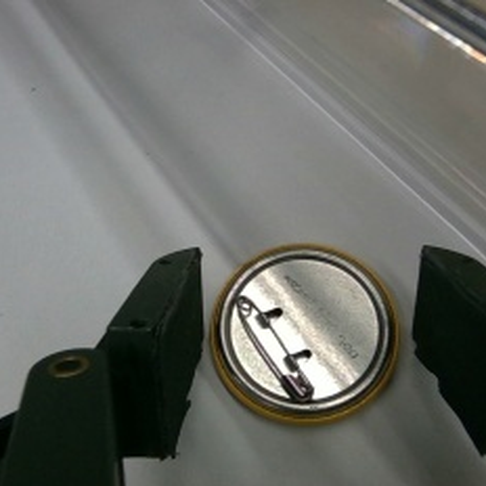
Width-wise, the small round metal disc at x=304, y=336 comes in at 4.3 centimeters.
